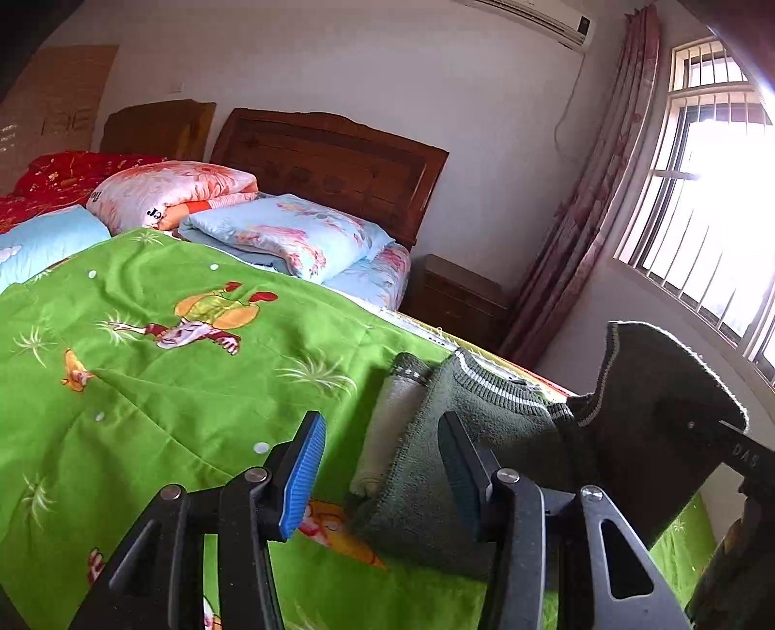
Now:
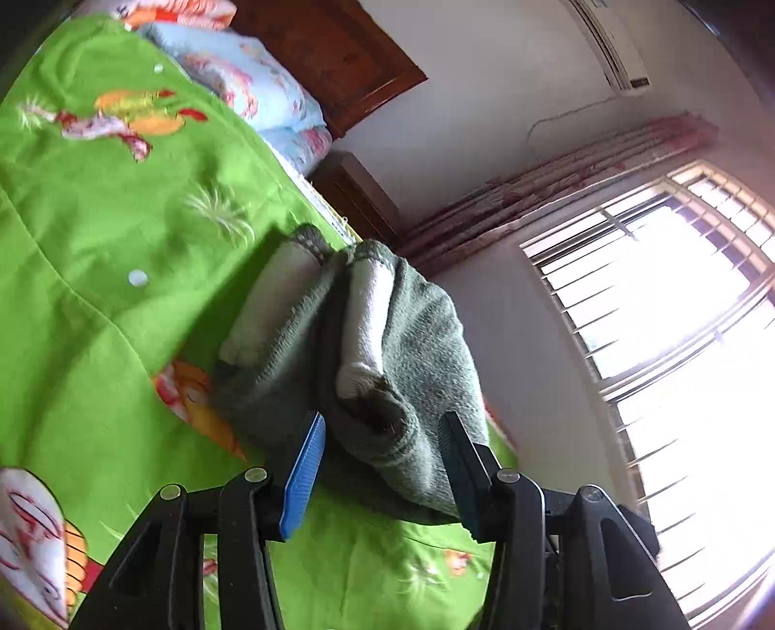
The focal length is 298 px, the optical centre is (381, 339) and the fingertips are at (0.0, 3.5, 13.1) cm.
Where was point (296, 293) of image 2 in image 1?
[402, 423]
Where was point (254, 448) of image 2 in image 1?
[392, 559]
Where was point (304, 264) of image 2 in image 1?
[408, 391]
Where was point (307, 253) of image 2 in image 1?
[408, 381]
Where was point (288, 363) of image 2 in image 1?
[404, 485]
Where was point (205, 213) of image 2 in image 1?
[304, 379]
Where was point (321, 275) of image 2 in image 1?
[426, 394]
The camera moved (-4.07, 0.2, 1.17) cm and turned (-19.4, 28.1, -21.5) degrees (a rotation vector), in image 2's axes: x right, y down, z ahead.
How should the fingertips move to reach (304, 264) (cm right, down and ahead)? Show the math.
Same point in image 1: (408, 391)
Lens distortion: small
With the camera's turn undone = (408, 391) rotated by (19.4, -28.1, 21.5) degrees = (254, 267)
Parallax in x = 254 - 304 = -50 px
Pixels from centre = 254 - 381 = -127 px
Depth = (focal length * move right - pixels from centre * move ahead) / parallax = (298 * (-4.07) - (-127) * 1.17) / (-50) = (-1212.86 - (-148.59)) / (-50) = -1064.27 / (-50) = 21.3 cm
Right of the camera: about -5.7 cm
Down from the camera: about -5.5 cm
Offset = (right, down, depth) - fingertips = (-5.7, -5.5, 21.3) - (0.0, 3.5, 13.1) = (-5.7, -9.0, 8.2) cm
Would closing now pinch that exact spot? no
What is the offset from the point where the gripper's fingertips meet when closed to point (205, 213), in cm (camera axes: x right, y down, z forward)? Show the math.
Same point in image 1: (304, 379)
Lens distortion: too large to triangulate
Depth by eye: about 16.6 cm
Right of the camera: about -12.2 cm
Down from the camera: about -8.7 cm
Offset = (right, down, depth) - fingertips = (-12.2, -8.7, 16.6) - (0.0, 3.5, 13.1) = (-12.2, -12.2, 3.5) cm
Would closing now pinch that exact spot? no
